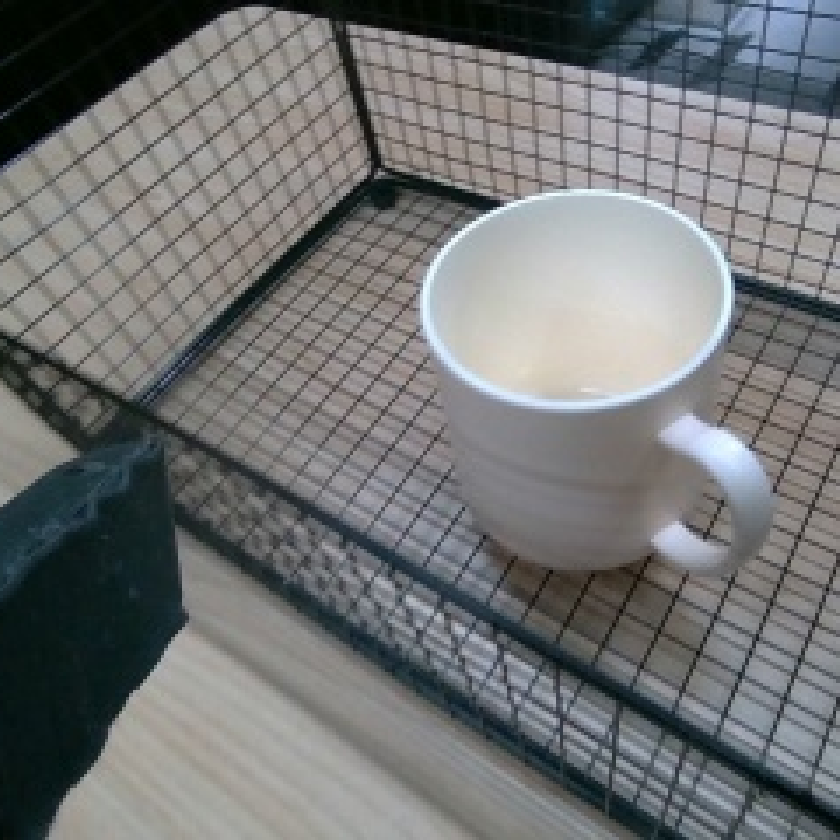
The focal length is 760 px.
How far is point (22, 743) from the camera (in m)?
0.062
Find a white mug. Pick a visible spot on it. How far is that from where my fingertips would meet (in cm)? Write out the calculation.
Where the fingertips would meet: at (524, 463), depth ≈ 11.2 cm
White mug: at (575, 299), depth ≈ 24.6 cm
Forward = object depth − fingertip depth = 24.6 − 11.2 = 13.4 cm
Right of the fingertips ≈ 2.7 cm
Down from the fingertips ≈ -4.5 cm
Distance = √(forward² + right² + down²) = √(13.4² + 2.7² + (-4.5)²) = 14.4 cm
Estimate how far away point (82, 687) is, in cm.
7.0
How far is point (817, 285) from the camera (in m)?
0.310
